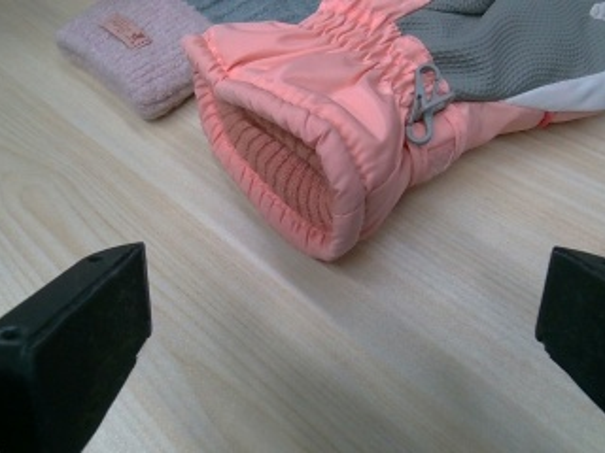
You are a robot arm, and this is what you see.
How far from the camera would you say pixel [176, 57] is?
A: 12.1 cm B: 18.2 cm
B
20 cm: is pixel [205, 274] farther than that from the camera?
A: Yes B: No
B
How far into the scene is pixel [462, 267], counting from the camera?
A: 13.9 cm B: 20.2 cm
A
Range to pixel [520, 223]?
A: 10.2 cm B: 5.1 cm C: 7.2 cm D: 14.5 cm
D
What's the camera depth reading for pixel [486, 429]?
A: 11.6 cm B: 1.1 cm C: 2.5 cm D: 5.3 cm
A
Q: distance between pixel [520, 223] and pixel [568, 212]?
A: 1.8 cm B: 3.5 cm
A
